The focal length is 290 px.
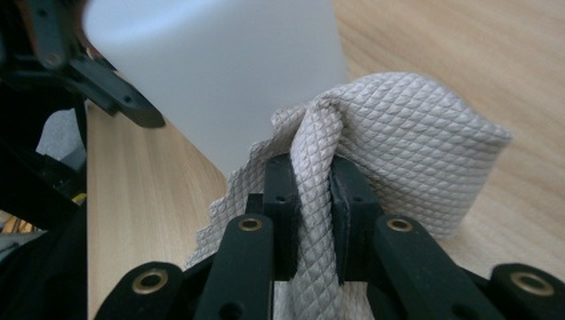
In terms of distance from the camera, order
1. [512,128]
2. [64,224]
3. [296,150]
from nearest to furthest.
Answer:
[296,150] → [512,128] → [64,224]

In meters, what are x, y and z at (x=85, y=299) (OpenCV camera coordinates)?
(-0.157, 0.112, 0.230)

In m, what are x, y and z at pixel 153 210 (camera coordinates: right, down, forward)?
(-0.092, 0.036, 0.207)

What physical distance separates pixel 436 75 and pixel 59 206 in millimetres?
524

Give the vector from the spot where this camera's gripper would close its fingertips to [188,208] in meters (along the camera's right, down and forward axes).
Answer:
(-0.072, 0.027, 0.083)

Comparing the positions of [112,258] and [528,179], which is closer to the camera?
[528,179]

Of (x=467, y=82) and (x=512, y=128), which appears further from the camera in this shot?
(x=467, y=82)

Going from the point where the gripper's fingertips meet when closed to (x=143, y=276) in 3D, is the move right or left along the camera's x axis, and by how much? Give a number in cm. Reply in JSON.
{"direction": "left", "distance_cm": 3.6}

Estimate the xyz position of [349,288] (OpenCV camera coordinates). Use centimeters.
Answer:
(1.8, 3.5, 7.8)

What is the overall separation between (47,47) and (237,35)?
0.346ft

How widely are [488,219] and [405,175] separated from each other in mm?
66

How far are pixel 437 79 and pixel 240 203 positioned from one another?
0.482 feet

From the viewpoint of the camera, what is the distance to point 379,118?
0.091 metres

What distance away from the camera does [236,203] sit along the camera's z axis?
4.33 inches

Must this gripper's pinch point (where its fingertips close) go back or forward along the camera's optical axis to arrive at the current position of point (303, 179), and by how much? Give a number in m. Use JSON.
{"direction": "back", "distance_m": 0.025}

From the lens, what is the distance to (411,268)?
0.053 m

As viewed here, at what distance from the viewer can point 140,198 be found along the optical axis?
0.218 meters

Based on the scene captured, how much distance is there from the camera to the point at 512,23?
181mm

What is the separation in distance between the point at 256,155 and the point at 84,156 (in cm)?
167.0

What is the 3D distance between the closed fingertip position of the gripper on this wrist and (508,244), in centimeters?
9.3

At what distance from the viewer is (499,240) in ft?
0.406

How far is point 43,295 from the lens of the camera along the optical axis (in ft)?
0.744

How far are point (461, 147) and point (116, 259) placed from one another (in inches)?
8.30

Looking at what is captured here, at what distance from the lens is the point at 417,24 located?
0.210 meters

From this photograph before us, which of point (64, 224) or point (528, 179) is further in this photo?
point (64, 224)

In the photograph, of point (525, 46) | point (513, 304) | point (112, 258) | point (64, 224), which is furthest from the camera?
point (64, 224)

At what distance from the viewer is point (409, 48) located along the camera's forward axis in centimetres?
20.0
